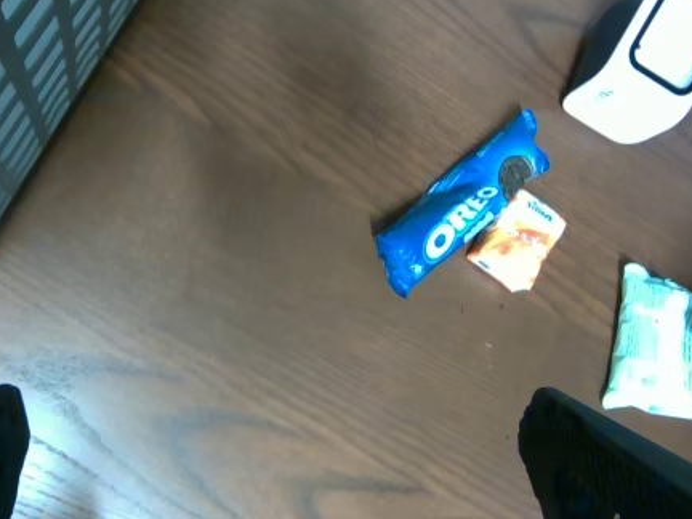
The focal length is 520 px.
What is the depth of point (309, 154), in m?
0.424
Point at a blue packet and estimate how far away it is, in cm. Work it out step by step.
Location: (465, 201)
Opposite edges: (442, 178), (485, 226)
Apparent size = sqrt((485 - 442)**2 + (226 - 178)**2) = 64 px
Actual size ~ 5.4 cm
Distance from the camera = focal length * actual size / apparent size = 520 * 5.4 / 64 = 43.9 cm
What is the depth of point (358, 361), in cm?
41.2
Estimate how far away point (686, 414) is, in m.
0.468
